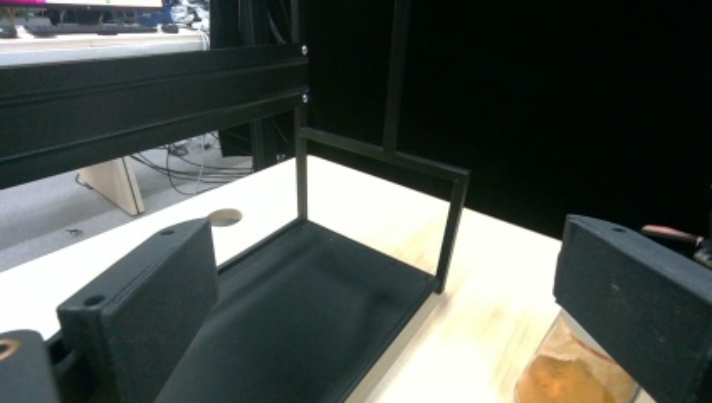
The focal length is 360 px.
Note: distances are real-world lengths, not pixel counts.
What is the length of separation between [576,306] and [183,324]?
0.092 meters

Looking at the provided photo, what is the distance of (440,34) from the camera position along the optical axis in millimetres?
825

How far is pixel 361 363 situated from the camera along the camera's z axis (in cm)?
27.0

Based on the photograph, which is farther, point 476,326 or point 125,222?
point 125,222

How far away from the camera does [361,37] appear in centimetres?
101.1

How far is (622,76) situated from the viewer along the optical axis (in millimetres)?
634

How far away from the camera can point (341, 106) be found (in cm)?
109.9

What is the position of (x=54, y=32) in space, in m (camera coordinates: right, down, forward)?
(-1.145, -0.643, 1.379)

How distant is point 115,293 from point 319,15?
1.190 meters

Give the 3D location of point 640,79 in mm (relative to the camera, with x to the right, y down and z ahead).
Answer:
(491, -208, 619)

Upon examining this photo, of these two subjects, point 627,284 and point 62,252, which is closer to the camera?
point 627,284

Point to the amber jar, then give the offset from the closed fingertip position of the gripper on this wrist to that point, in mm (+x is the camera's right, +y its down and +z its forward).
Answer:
(580,378), offset (114, 92, 87)

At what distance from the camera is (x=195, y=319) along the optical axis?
0.081 m

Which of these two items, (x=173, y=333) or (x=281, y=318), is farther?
(x=281, y=318)

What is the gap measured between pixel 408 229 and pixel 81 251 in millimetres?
378

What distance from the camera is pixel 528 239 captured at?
439mm

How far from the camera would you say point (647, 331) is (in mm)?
69

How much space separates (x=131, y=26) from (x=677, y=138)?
6.754ft
